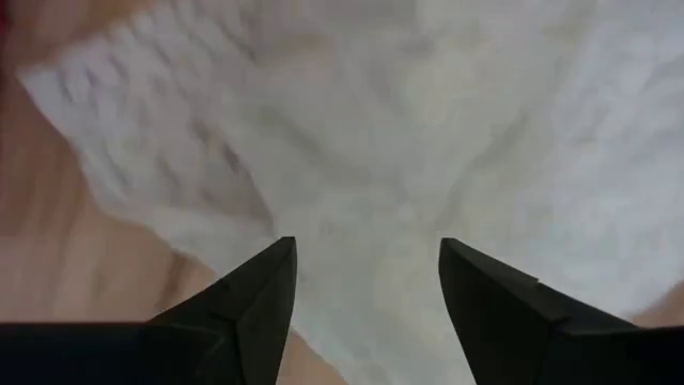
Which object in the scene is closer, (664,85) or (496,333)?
(496,333)

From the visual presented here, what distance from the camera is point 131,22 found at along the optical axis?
0.580ft

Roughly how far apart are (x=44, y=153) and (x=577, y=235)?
296 millimetres

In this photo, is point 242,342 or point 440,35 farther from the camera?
point 440,35

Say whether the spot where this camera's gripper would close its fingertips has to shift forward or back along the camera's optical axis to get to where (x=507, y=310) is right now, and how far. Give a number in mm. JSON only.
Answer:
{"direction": "back", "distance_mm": 38}

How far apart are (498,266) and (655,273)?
0.176 m

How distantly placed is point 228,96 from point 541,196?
0.177 m

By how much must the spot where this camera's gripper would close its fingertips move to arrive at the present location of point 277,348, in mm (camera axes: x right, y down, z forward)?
(-27, 18, -25)

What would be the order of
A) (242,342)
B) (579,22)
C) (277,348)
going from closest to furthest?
1. (242,342)
2. (277,348)
3. (579,22)

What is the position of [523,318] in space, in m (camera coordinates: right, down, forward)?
(0.035, 0.024, 0.067)

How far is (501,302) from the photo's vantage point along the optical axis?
0.241 ft

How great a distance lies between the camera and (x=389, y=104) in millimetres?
182

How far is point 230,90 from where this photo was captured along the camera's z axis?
181 mm

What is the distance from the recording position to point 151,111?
0.183 m

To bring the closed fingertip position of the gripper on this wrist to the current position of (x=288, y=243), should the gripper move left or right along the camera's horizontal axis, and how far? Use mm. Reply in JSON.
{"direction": "left", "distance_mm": 27}

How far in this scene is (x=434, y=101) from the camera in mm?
181

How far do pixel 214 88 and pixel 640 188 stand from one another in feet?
0.773

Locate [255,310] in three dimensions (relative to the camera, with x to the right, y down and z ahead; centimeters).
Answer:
(-1.7, 2.2, 6.7)

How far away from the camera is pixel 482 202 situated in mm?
188

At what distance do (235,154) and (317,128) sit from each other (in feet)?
0.152

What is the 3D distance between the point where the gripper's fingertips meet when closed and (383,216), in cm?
8.1

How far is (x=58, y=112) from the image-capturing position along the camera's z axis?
183 mm

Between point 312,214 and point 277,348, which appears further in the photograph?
point 312,214

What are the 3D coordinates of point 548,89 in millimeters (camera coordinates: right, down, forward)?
(107, -56, 180)

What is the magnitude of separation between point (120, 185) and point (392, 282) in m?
0.160

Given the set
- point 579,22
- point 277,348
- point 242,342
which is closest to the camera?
point 242,342

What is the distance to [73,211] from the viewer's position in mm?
190
